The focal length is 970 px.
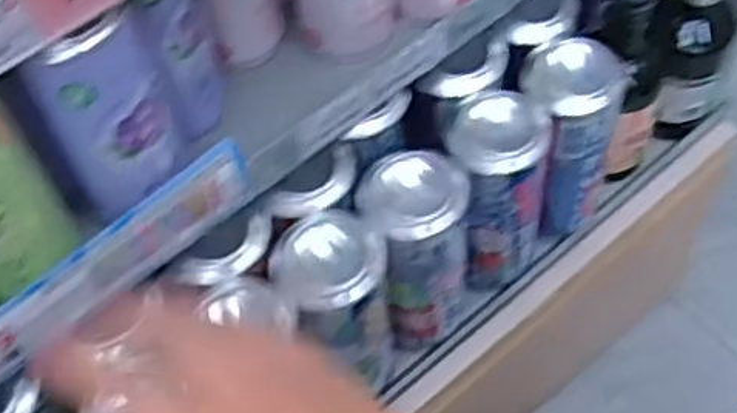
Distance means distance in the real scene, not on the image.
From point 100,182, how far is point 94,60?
0.259 ft

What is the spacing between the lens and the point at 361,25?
0.595 meters

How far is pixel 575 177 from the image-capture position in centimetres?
69.2

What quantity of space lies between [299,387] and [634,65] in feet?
1.487

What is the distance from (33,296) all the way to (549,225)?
0.393m

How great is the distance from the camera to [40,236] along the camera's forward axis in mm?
494

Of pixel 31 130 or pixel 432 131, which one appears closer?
pixel 31 130

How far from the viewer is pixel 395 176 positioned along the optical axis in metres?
0.588

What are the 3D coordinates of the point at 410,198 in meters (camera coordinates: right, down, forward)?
(0.025, -0.005, 0.572)

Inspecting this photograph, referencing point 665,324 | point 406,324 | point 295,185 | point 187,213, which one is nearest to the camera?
point 187,213

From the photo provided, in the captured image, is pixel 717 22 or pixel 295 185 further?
pixel 717 22

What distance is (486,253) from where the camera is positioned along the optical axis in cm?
70.5

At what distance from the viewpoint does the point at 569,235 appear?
770mm

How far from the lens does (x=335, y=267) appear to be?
0.560 meters

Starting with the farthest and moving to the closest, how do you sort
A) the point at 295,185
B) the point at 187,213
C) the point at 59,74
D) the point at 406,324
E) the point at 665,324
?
the point at 665,324
the point at 406,324
the point at 295,185
the point at 187,213
the point at 59,74

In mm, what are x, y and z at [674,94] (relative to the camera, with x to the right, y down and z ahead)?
(243, -89, 764)

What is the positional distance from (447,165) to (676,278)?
53.4cm

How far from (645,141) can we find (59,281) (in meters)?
0.473

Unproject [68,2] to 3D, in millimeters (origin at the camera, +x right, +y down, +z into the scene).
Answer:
(-117, -80, 391)

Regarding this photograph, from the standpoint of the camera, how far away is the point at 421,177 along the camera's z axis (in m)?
0.581

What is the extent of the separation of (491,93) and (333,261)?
0.525ft

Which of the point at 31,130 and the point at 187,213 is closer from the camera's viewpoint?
the point at 31,130

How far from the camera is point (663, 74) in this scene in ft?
2.382
